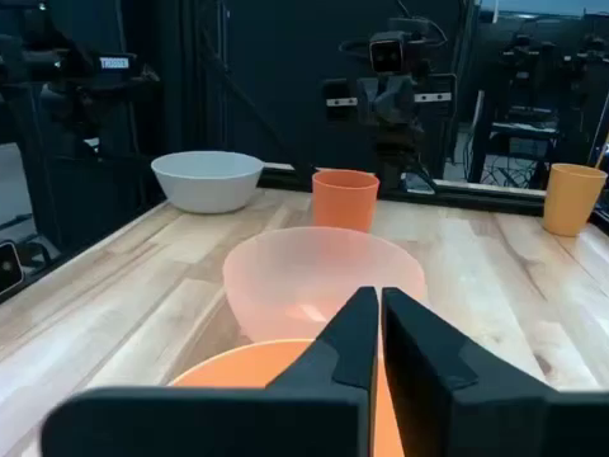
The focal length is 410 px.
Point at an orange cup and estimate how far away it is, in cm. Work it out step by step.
Location: (338, 201)
Edge pixels: (312, 194), (374, 203)
Size in pixels = √((374 - 312)² + (203 - 194)²) = 63 px
Actual size ≈ 7.7 cm
Depth = focal length × actual size / size in pixels = 410 × 7.7 / 63 = 50.1 cm
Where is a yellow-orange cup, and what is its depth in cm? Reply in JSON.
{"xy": [577, 179], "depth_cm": 60.9}
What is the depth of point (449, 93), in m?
0.54
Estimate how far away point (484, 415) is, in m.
0.05
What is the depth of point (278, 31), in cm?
121.5
